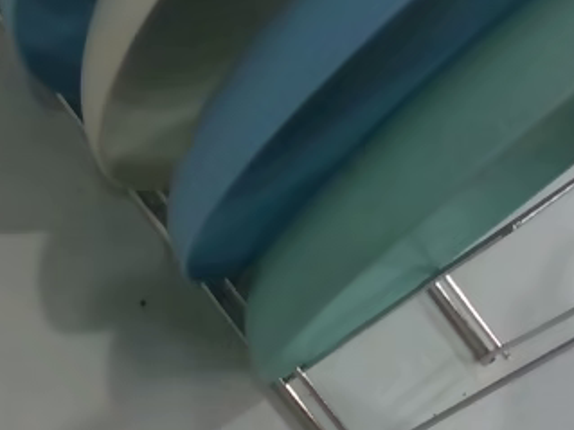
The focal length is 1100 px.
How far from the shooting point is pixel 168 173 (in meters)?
0.30

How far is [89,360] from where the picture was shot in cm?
31.3

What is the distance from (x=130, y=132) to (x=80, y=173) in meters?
0.07

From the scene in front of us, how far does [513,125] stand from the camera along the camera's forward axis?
0.668 ft

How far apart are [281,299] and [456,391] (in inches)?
5.44

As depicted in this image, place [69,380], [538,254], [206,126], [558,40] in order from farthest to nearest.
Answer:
1. [538,254]
2. [69,380]
3. [206,126]
4. [558,40]

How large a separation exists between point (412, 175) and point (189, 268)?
78mm

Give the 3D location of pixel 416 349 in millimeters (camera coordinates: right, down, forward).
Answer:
(43, 45, 367)

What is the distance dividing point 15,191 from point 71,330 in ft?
0.15

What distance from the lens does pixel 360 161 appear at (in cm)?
22.9

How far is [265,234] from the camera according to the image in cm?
26.5

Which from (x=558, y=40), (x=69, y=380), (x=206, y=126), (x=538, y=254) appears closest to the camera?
(x=558, y=40)

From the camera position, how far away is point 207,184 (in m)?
0.24

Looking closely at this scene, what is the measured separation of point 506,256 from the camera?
40.7cm

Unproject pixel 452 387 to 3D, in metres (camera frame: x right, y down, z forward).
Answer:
(0.055, 0.058, 0.367)

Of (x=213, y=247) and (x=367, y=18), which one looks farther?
(x=213, y=247)

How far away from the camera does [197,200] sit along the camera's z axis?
247 mm

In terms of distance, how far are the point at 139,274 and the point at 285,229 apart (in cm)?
9.1

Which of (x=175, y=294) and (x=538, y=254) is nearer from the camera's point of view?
(x=175, y=294)

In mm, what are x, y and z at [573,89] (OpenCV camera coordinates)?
(51, -22, 200)

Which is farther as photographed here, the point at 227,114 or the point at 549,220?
the point at 549,220

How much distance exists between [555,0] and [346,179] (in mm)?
53

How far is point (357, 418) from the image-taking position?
0.34 meters
